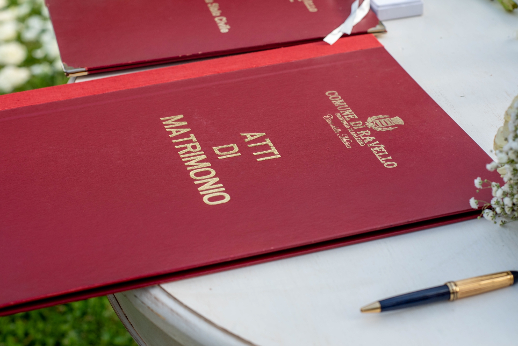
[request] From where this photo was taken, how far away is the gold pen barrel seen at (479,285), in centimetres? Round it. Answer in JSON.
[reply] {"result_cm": 54}
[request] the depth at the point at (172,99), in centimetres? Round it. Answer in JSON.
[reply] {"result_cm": 67}
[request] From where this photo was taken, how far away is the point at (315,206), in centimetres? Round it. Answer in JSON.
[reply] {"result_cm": 57}
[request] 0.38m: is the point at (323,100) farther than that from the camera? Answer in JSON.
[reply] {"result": true}
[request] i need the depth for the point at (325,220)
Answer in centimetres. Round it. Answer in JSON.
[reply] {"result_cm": 56}
